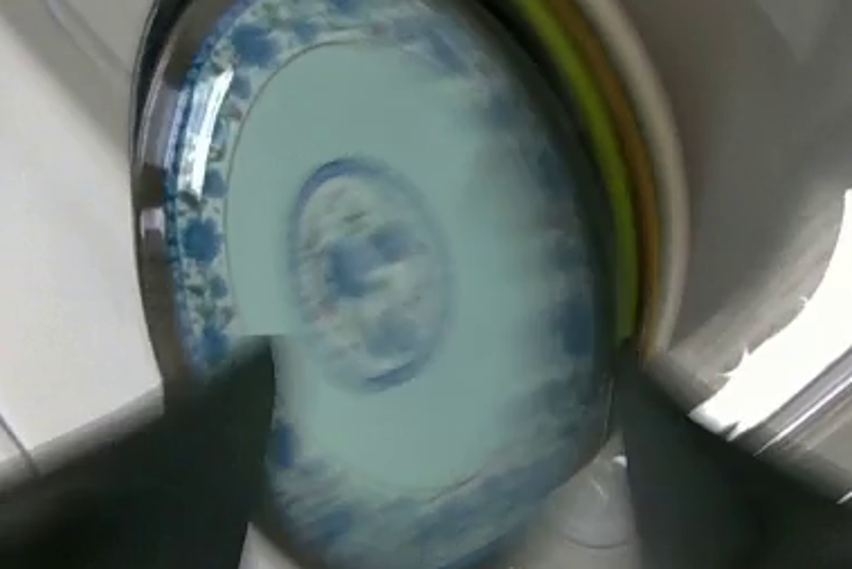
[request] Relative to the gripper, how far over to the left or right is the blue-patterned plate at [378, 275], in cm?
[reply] Left: 1.6cm
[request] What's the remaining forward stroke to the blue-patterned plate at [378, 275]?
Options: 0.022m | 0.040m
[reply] 0.040m
